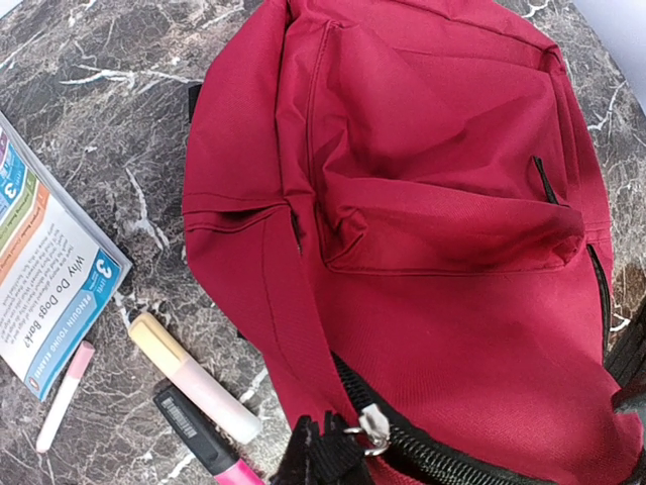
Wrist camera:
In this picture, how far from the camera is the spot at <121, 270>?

21.3 cm.

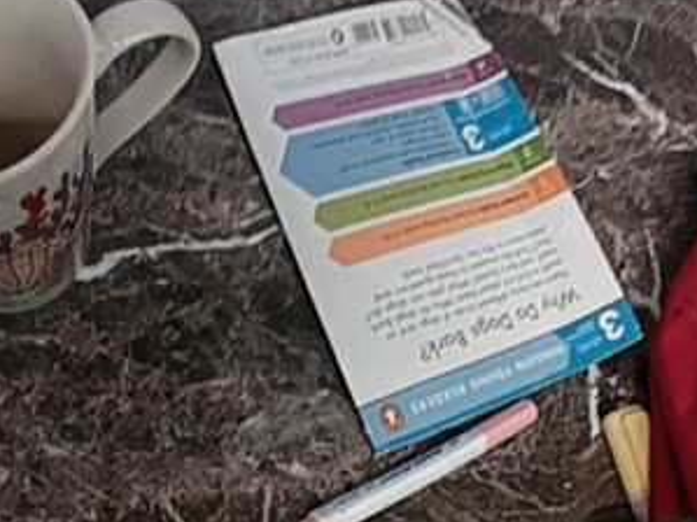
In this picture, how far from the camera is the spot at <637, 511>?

35.8 cm.

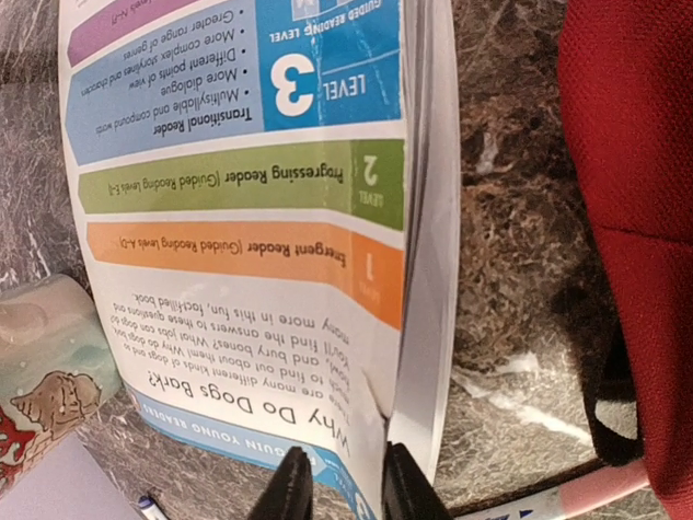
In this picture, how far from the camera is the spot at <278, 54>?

8.3 cm.

